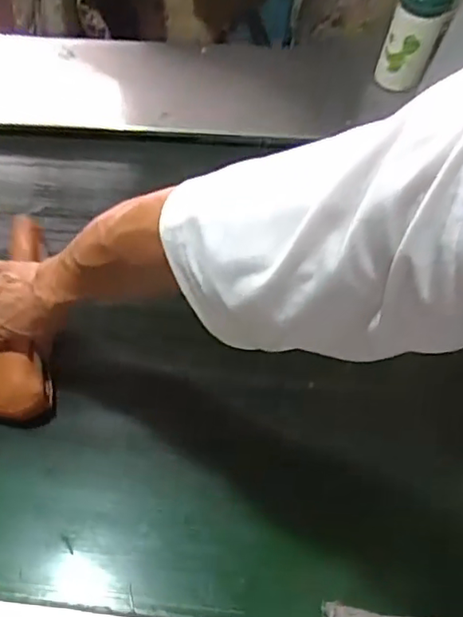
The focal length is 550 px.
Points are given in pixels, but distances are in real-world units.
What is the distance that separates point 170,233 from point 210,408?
0.37m

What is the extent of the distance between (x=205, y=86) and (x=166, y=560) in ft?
2.54

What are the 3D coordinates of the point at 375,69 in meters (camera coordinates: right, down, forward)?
(0.208, -0.346, 1.094)

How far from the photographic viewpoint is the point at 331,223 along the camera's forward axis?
12.17 inches

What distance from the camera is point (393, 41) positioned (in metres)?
1.07

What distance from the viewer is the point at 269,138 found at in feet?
3.42

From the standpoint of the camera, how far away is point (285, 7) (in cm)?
136.6

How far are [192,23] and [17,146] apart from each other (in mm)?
633

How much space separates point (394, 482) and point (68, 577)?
0.41m

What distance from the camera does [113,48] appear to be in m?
1.10

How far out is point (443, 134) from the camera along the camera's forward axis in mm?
260

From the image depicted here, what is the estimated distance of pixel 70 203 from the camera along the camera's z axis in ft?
3.11

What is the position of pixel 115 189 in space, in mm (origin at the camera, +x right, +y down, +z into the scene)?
(-205, -176, 984)

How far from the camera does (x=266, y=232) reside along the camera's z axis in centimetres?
34.4

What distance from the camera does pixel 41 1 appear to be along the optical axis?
1463 mm

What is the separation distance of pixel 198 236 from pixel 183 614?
0.43 metres

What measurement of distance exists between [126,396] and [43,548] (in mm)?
228

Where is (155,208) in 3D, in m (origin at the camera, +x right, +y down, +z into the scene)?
(-0.057, -0.061, 0.410)
